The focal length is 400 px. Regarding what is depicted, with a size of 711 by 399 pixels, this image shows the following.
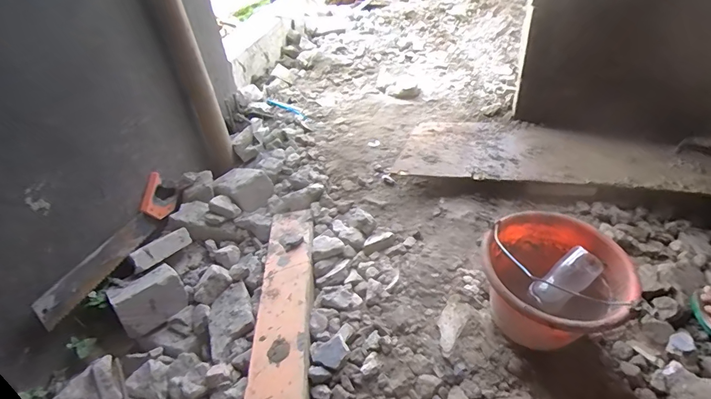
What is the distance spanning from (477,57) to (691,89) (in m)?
0.694

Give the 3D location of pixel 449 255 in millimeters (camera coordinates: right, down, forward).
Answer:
(212, 126, 912)

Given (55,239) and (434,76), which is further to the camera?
(434,76)

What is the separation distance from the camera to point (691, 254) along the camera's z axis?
86.1 centimetres

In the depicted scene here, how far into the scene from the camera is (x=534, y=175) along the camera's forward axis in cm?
101.8

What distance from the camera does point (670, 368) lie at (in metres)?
0.689

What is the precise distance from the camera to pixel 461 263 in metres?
0.894

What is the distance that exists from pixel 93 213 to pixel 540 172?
108.2 cm

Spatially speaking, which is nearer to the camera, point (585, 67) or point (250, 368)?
point (250, 368)

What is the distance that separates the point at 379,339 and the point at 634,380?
0.440m

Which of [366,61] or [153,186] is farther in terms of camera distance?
[366,61]

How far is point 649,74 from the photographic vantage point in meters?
1.050

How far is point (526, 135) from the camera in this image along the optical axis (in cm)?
115.6

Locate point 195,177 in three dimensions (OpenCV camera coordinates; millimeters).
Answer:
(-466, -65, 1178)

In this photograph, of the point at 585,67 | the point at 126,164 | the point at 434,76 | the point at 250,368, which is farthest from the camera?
the point at 434,76

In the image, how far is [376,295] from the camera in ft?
2.836

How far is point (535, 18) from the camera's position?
1.051m

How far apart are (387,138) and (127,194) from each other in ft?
2.477

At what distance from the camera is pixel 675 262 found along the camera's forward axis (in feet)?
2.784

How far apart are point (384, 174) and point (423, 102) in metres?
0.400

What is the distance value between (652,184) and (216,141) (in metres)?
1.194

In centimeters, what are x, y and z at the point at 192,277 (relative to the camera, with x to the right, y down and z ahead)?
(-40.7, 19.3, 100.4)

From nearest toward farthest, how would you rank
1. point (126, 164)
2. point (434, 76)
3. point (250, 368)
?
point (250, 368) < point (126, 164) < point (434, 76)
